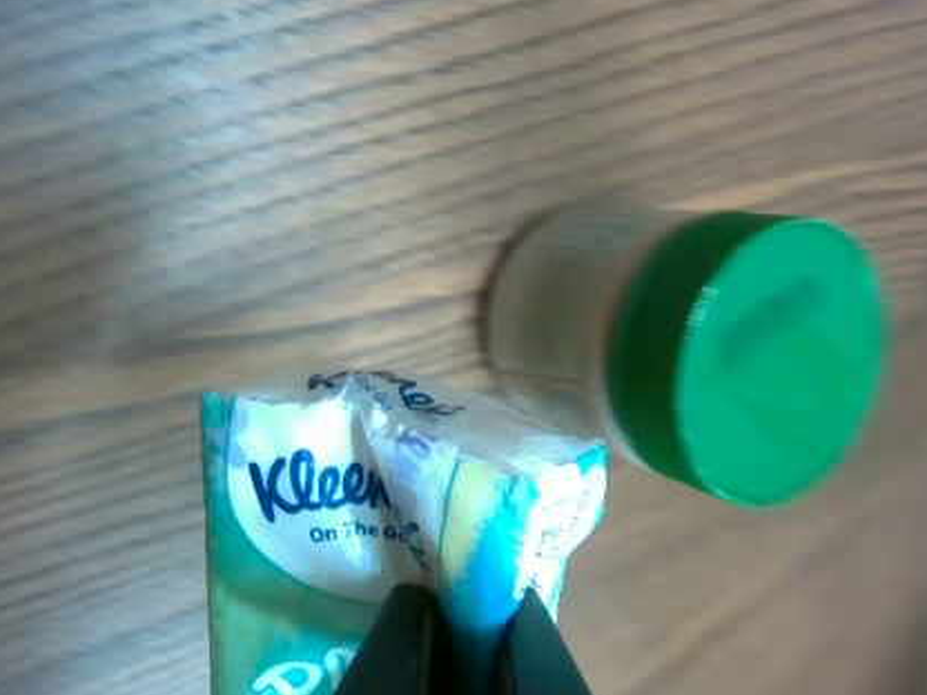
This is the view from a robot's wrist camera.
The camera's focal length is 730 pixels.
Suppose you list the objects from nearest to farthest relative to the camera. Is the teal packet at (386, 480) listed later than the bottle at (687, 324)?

no

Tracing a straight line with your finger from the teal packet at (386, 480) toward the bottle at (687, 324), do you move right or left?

right

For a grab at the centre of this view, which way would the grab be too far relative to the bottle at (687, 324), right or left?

left

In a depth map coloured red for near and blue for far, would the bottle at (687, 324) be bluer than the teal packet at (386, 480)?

yes

